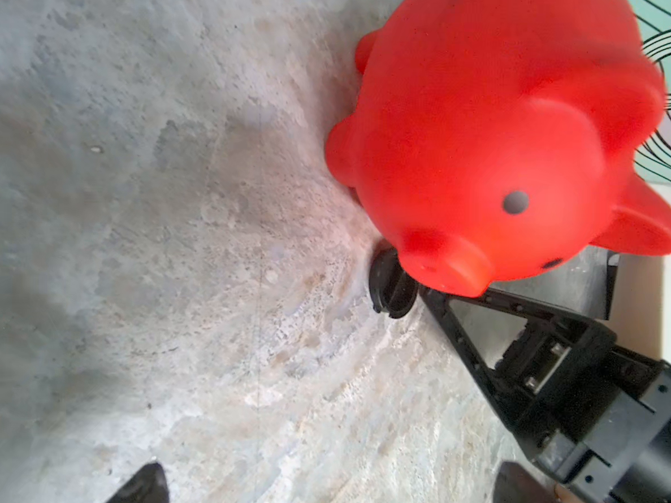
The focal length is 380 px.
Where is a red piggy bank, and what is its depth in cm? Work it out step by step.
Location: (490, 136)
Endpoints: (326, 156), (664, 82)
Span in pixels = √((664 − 326)² + (156 − 82)²) = 346 px
Real span ≈ 10.7 cm
Depth = focal length × real span / span in pixels = 380 × 10.7 / 346 = 11.8 cm
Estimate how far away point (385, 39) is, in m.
0.131
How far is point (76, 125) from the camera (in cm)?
10.7
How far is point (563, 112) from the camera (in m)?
0.101
